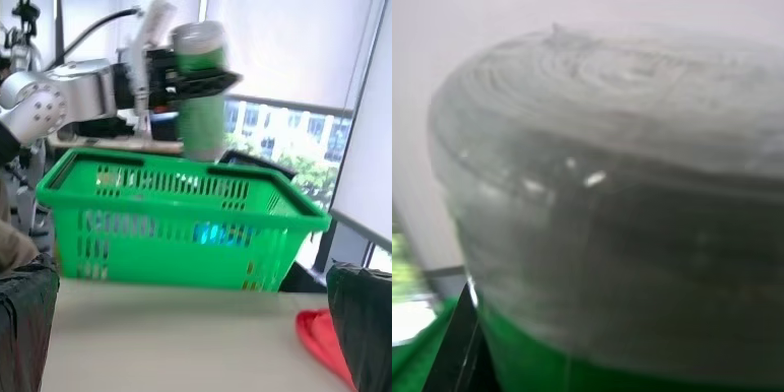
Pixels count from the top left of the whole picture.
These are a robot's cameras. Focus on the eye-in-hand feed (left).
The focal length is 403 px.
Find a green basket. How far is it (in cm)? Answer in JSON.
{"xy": [178, 228], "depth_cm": 54.6}
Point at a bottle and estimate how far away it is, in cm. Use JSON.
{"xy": [202, 124], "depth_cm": 40.4}
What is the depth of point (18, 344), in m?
0.07
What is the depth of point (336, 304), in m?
0.10
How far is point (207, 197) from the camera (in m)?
0.81
